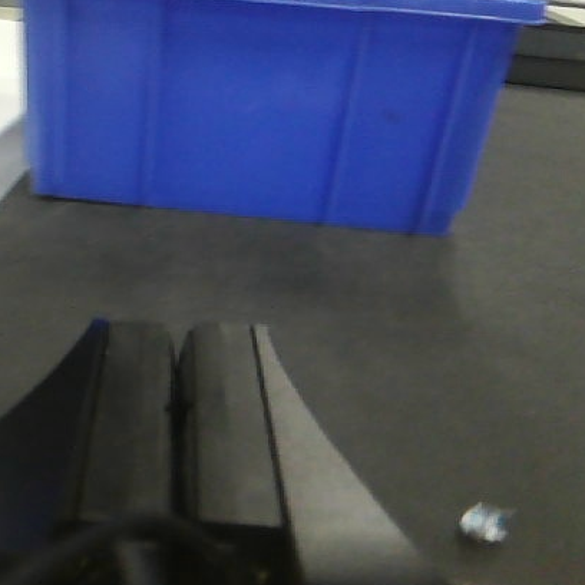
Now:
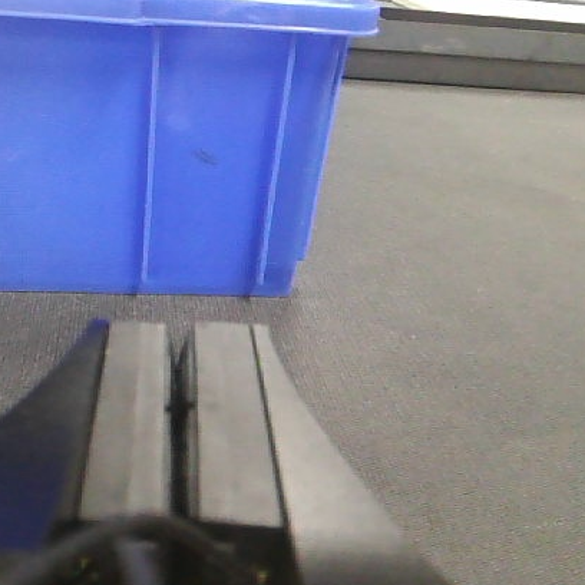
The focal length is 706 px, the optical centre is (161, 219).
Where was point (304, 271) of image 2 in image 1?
[460, 221]
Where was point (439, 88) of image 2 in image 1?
out of view
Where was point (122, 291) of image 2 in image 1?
[311, 221]
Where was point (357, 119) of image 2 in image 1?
[509, 116]
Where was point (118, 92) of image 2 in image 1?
[330, 63]
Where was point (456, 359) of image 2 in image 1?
out of view
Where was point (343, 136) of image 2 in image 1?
[495, 129]
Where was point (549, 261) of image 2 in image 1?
out of view
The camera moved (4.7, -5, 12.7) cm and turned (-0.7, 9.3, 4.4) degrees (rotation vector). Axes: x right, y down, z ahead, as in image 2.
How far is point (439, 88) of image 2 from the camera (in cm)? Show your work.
Match in image 1: out of view, so can't triangulate
Depth ≈ 95.0 cm
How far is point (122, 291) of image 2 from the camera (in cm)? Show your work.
Match in image 1: (311, 221)
Lens distortion: small
With the camera's turn undone = (311, 221) rotated by (0.7, -9.3, -4.4) degrees = (194, 205)
Shift in y = 205 − 291 = -86 px
Pixels from centre = 205 − 219 = -14 px
Depth = (focal length × move down − pixels from centre × move ahead) / shift = (706 × (-5) − (-14) × 12.7) / (-86) = (-3530 − (-177.8)) / (-86) = -3352.2 / (-86) = 39.0 cm
